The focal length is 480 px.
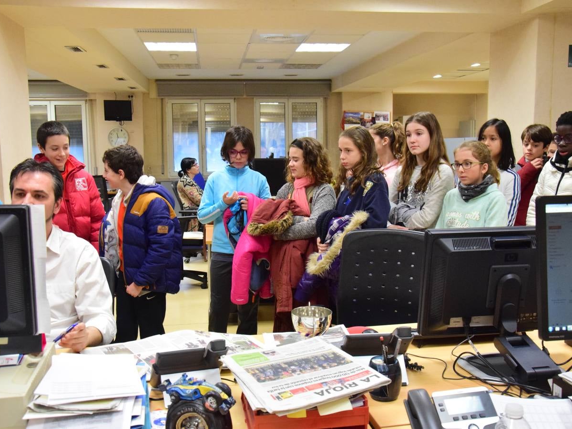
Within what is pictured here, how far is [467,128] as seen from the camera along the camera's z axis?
11.8 metres

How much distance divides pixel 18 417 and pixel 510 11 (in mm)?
4694

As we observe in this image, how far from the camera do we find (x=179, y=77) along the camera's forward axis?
9.72 meters

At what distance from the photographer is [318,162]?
2784 mm

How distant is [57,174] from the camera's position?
6.01 feet

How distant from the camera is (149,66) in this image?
8483mm

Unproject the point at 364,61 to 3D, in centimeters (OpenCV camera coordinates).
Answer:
(137, -267, 839)

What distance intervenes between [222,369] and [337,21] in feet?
12.8

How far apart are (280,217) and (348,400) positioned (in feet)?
5.27

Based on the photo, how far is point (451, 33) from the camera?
18.1 feet

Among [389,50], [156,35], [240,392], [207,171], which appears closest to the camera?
[240,392]

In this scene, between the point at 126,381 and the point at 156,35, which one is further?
the point at 156,35

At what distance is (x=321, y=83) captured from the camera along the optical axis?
10.3 meters

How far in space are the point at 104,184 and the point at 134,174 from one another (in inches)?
198

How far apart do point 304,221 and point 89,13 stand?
2.94 metres

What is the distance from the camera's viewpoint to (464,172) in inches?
96.6

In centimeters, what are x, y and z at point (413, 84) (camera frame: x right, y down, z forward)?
(282, -287, 1064)

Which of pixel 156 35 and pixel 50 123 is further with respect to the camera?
pixel 156 35

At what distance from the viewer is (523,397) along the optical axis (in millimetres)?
1311

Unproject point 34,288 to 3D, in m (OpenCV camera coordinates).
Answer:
(-0.60, 0.18, 1.14)

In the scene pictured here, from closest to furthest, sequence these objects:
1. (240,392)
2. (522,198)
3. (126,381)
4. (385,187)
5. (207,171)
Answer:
(126,381)
(240,392)
(385,187)
(522,198)
(207,171)

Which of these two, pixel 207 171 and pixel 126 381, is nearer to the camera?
pixel 126 381

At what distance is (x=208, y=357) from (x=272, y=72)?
8583 mm
